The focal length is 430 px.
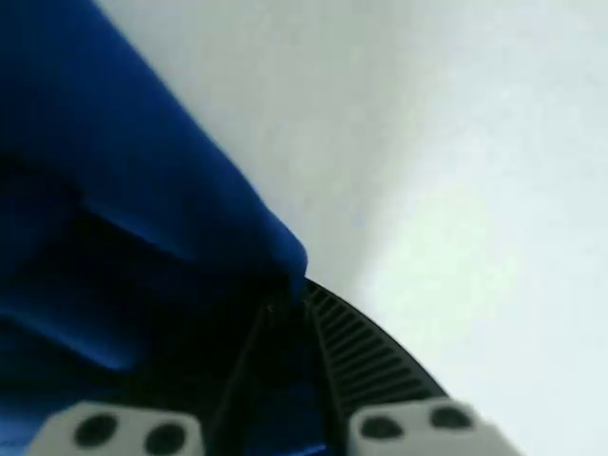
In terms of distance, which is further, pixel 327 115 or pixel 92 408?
pixel 327 115

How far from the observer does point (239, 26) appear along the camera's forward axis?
4.75 inches

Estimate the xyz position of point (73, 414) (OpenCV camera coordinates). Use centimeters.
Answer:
(-3.8, 3.2, 7.3)

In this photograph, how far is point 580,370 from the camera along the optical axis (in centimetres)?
18.2

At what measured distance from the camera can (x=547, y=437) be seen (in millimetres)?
192

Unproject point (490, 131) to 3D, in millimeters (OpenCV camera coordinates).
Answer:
(63, -29, 141)

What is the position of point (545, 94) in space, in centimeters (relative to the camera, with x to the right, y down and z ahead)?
(8.0, -4.1, 13.9)

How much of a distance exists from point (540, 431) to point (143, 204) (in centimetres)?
19.2

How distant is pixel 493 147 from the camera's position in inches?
5.63

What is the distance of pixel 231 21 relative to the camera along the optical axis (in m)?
0.120

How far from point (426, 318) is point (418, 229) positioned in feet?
0.119

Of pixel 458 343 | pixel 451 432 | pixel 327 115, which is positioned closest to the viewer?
pixel 451 432

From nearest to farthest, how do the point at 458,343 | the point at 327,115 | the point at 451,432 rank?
the point at 451,432
the point at 327,115
the point at 458,343

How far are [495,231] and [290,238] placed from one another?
7.4cm

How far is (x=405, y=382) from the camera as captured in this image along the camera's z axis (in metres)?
0.088

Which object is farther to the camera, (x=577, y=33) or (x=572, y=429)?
(x=572, y=429)

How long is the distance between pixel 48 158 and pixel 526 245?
15.8 cm

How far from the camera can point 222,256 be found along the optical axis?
134 mm

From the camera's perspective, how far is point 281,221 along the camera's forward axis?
0.461 feet

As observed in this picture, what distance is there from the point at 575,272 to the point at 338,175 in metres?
0.102

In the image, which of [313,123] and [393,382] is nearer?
[393,382]

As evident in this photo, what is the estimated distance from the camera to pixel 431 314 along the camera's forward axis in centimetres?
16.1

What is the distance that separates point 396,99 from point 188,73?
0.062 metres
